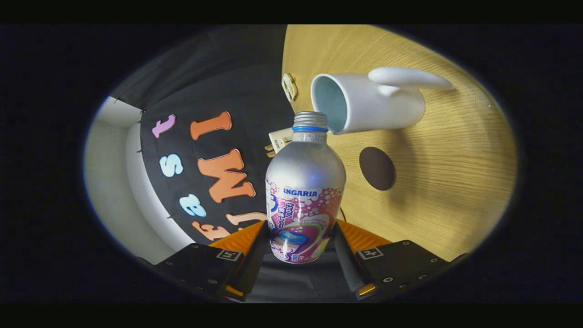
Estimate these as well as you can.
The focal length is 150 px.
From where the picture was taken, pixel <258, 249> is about 98 millimeters away.
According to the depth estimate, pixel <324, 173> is 97 millimeters from the camera.
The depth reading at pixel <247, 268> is 69 millimeters.
